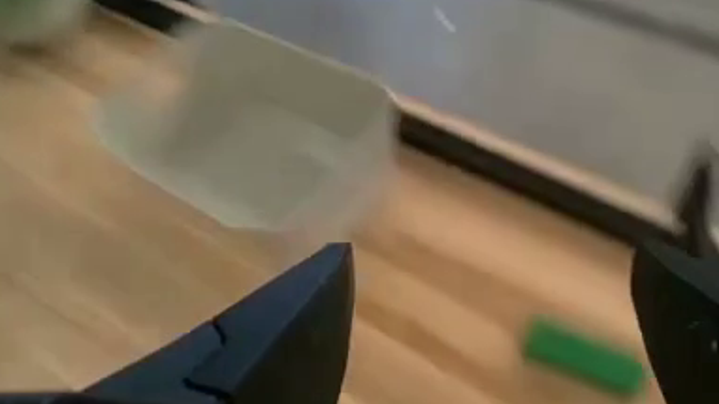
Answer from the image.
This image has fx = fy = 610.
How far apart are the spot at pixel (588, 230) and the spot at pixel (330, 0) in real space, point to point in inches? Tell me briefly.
Roughly 67.3in in a straight line.
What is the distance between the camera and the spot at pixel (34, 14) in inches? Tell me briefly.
It's roughly 24.2in from the lens.
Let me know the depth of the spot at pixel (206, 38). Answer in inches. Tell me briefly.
Somewhere near 19.9in.
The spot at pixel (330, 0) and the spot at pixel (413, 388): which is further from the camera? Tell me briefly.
It would be the spot at pixel (330, 0).
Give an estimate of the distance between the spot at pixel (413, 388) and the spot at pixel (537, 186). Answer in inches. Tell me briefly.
6.8in
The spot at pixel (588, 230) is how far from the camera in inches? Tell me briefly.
16.9in.
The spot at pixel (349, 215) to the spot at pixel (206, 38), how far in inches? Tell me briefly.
Around 7.5in, point to point.
